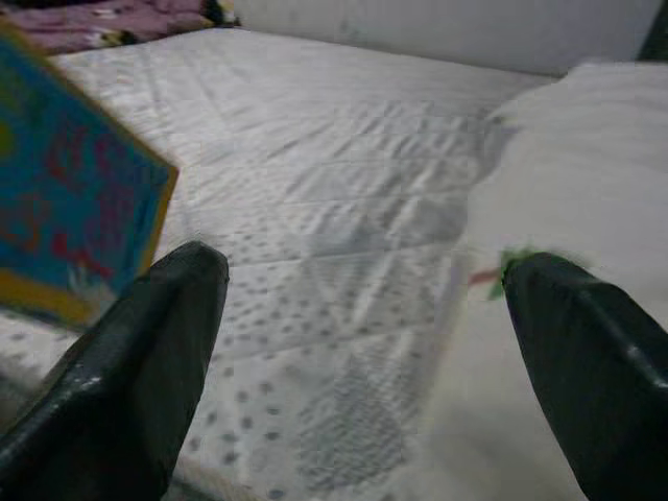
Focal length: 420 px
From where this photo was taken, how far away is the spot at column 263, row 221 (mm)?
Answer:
Somewhere near 436 mm.
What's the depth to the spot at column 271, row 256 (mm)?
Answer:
About 388 mm.
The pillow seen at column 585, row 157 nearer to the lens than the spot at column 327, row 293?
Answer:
Yes.
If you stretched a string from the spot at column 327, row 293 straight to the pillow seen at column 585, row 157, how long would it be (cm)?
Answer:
That's roughly 21.0 cm.
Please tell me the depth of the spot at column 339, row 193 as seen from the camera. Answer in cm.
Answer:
50.6 cm.
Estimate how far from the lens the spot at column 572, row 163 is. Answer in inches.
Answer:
10.9 in, roughly.
